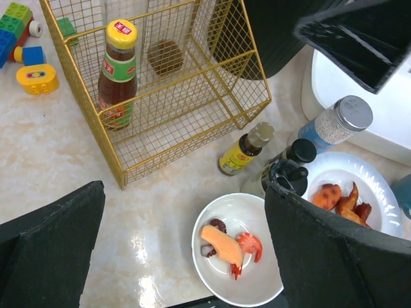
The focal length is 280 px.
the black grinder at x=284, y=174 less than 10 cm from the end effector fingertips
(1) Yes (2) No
2
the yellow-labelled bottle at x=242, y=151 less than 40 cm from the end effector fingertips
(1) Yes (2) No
1
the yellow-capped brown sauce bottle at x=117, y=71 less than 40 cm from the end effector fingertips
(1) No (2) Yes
2
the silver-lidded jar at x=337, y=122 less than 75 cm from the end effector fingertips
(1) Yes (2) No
1
